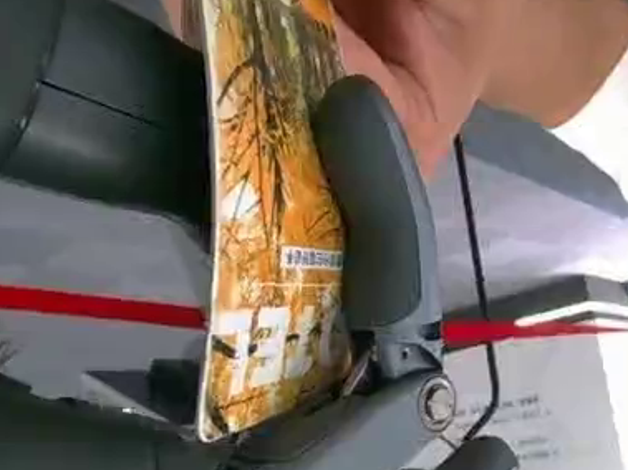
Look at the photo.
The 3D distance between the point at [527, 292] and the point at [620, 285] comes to 101 centimeters.
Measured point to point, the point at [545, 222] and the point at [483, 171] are 121 centimeters apart.
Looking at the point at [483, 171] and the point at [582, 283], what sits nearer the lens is the point at [483, 171].
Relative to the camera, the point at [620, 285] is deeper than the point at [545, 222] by 222 centimeters.
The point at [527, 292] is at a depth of 631 centimeters.
